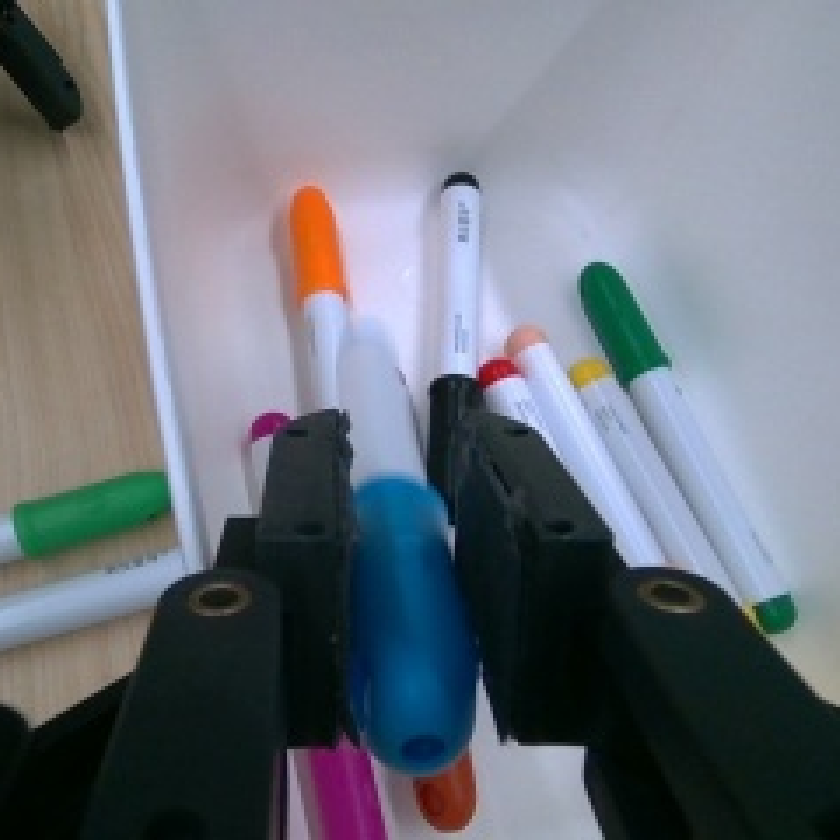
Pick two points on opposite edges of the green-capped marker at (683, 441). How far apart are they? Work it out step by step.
Physical size ≈ 13.3 cm
Opposite edges: (587, 266), (786, 628)
Apparent size = √((786 - 587)² + (628 - 266)²) = 413 px
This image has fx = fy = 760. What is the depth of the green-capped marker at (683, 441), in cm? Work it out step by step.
Distance = focal length × physical size / apparent size = 760 × 13.3 / 413 = 24.5 cm
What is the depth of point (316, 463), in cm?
9.2
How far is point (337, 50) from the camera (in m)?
0.230
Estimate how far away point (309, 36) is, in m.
0.224
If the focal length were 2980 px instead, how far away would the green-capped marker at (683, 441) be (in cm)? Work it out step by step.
Distance = focal length × physical size / apparent size = 2980 × 13.3 / 413 = 96.0 cm
